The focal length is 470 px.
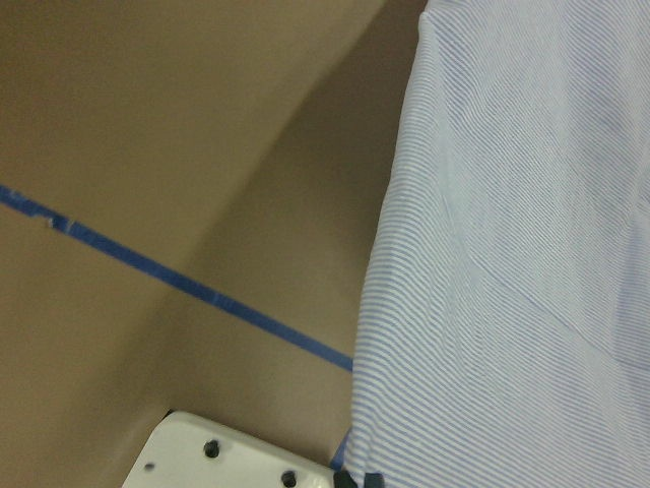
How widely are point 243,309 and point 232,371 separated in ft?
0.136

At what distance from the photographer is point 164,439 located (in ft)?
0.939

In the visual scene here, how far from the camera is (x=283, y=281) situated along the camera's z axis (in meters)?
0.311

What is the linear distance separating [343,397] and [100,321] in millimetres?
166

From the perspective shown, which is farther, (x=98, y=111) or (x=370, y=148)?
(x=370, y=148)

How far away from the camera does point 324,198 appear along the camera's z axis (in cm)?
30.8

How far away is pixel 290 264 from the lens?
31.0 cm

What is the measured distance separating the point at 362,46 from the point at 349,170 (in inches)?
3.06

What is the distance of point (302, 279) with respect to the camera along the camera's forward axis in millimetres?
313

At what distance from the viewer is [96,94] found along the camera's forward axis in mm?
272

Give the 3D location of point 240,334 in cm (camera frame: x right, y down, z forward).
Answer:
(-5.5, 5.7, 30.7)

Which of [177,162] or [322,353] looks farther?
[322,353]

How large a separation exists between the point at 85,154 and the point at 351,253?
17.3cm

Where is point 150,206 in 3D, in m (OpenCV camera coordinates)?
(-0.106, -0.024, 0.287)

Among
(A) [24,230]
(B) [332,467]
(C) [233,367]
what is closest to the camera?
(A) [24,230]

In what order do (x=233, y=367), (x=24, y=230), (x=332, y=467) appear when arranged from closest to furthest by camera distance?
1. (x=24, y=230)
2. (x=233, y=367)
3. (x=332, y=467)

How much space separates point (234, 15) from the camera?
0.281 metres

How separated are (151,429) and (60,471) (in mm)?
58

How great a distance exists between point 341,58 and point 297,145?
6.2 cm

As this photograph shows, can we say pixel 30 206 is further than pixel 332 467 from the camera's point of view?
No

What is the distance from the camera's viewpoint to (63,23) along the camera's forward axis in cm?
26.3

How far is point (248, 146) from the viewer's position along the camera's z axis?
29.3 centimetres

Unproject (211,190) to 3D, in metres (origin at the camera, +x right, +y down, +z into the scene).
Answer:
(-0.070, -0.035, 0.293)
